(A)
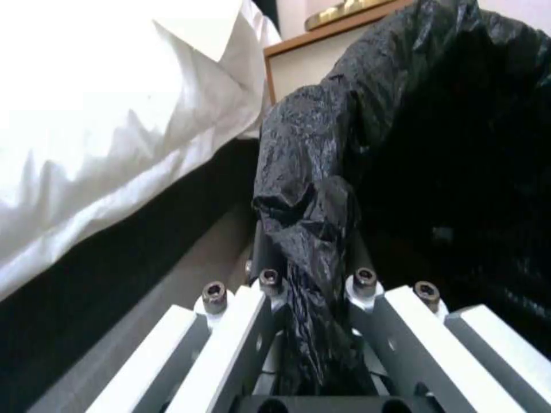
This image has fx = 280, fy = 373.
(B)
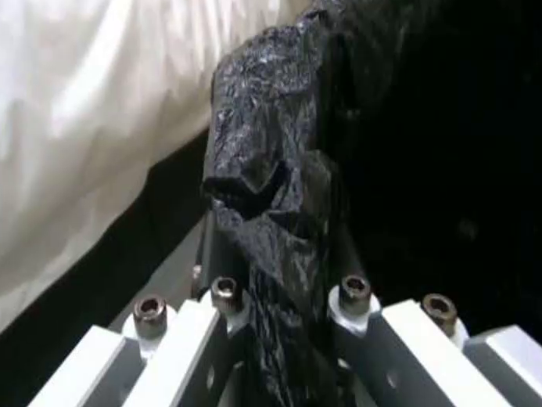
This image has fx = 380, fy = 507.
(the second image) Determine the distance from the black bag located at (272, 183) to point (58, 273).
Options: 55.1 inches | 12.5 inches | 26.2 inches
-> 12.5 inches
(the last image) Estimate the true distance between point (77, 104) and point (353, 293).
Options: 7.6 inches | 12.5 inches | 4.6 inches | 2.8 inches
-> 12.5 inches
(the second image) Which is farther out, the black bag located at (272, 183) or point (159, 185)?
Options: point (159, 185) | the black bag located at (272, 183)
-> point (159, 185)
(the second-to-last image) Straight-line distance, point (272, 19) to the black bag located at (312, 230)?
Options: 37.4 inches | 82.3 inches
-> 37.4 inches
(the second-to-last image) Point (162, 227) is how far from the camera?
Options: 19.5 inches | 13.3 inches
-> 19.5 inches
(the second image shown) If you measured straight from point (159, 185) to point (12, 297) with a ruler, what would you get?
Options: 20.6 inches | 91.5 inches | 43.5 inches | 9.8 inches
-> 9.8 inches
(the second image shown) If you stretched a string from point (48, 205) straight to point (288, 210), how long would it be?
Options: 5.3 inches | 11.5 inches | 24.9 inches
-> 11.5 inches
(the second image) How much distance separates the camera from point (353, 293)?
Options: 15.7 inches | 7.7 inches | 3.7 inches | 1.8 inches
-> 3.7 inches
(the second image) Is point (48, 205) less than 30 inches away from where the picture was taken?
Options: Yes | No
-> Yes
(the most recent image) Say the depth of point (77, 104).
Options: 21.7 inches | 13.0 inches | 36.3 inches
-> 13.0 inches
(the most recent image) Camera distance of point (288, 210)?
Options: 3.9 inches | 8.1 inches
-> 3.9 inches
